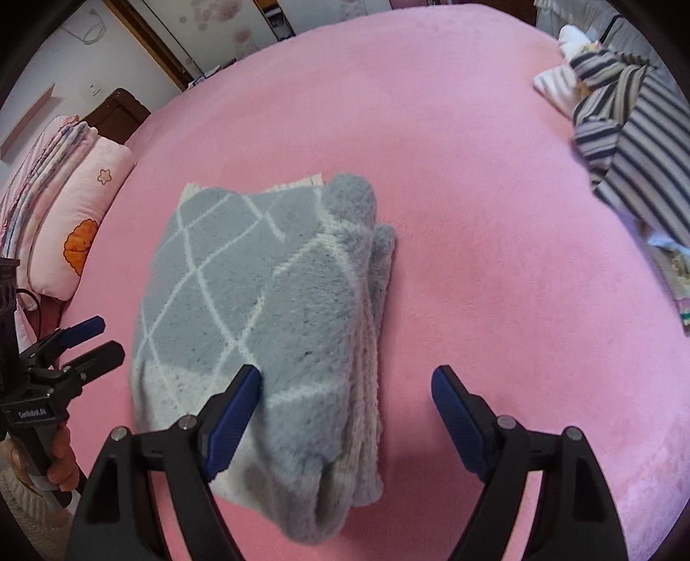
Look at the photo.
What's the front-to-back distance from the spot at (x=395, y=233) to the spot at (x=340, y=113), relative to the camera in millimetres?
The spot at (x=340, y=113) is 95 mm farther back.
From the camera, how far is the spot at (x=538, y=235) in millimetres?
156 mm.
whats closer to the camera the spot at (x=225, y=121) or the blanket @ (x=287, y=309)
Closer: the blanket @ (x=287, y=309)
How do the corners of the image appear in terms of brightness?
Dark, with vignetting
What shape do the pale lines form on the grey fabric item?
Diamond shapes
Compute the norm of the vector from the blanket @ (x=287, y=309) to the spot at (x=225, y=121). In millimetres, please.
About 542 mm.
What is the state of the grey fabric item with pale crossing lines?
It is folded.
